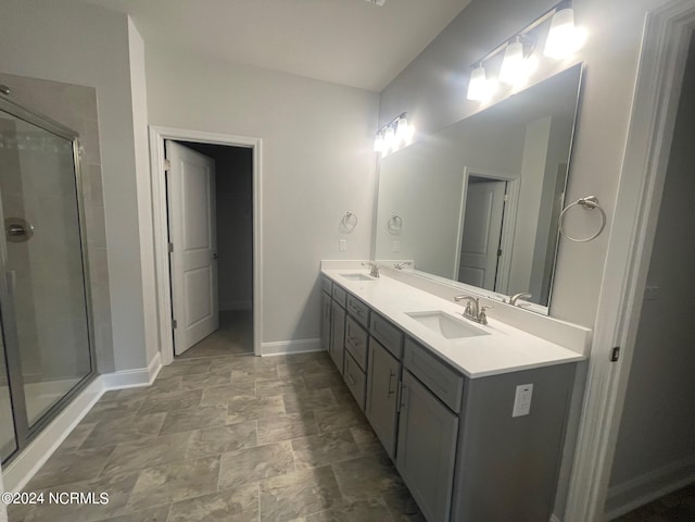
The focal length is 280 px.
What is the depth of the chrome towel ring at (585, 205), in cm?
111.1
